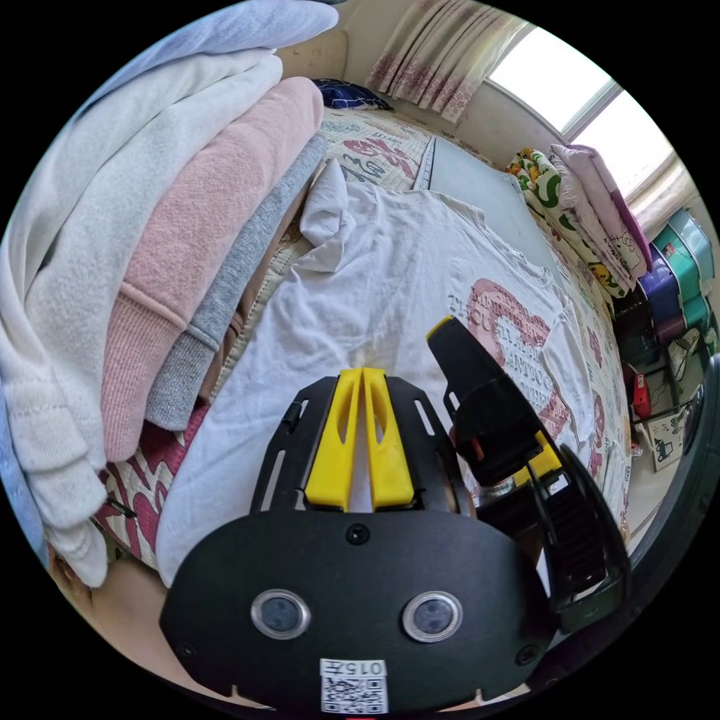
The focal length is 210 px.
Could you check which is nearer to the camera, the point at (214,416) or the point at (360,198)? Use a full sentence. From the camera's viewpoint, the closer of the point at (214,416) and the point at (360,198) is the point at (214,416).
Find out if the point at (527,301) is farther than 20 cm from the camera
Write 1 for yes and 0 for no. 1
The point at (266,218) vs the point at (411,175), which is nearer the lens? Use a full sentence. Comparing the point at (266,218) with the point at (411,175), the nearer to the camera is the point at (266,218).
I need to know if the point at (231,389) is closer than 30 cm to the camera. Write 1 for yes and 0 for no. 1
